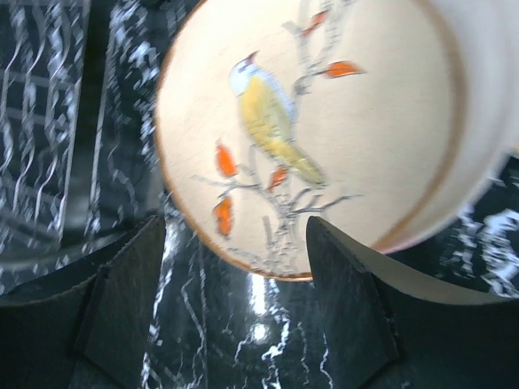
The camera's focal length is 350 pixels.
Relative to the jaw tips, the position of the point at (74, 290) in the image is lower.
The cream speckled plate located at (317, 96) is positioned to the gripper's right.
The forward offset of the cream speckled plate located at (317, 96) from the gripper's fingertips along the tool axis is 9.5 centimetres.
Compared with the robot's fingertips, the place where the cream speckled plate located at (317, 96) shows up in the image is higher.
